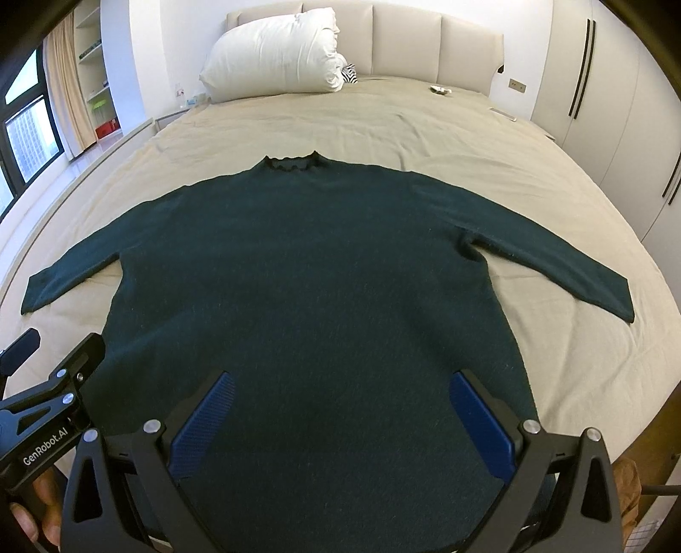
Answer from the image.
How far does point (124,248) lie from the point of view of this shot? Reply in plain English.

The estimated depth of point (124,248) from the camera is 29.9 cm.

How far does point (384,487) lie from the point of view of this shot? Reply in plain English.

The estimated depth of point (384,487) from the camera is 15.1 cm.

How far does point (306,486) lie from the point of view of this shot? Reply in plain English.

The estimated depth of point (306,486) from the camera is 15.2 cm.

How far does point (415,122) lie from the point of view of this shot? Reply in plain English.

The estimated depth of point (415,122) from the camera is 62.6 cm.

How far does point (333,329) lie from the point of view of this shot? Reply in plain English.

The estimated depth of point (333,329) from the camera is 23.2 cm.

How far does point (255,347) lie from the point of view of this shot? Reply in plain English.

The estimated depth of point (255,347) from the camera is 22.1 cm.

